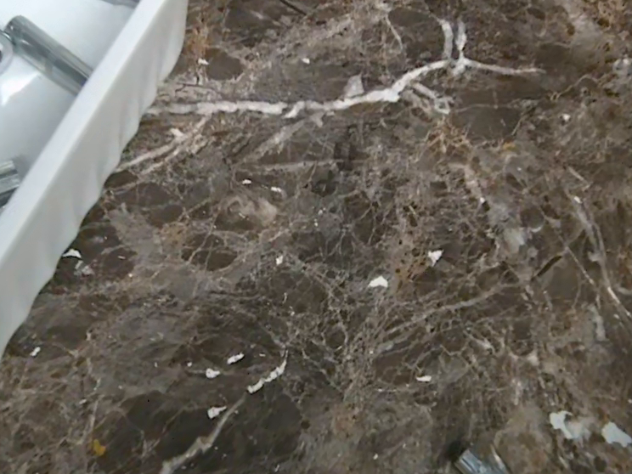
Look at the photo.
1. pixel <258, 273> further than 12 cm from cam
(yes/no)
yes
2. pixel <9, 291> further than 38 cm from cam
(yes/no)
no
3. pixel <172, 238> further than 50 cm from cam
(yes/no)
no
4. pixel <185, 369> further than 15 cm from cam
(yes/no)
yes
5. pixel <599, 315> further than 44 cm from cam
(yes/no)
no
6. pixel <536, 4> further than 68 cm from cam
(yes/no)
no
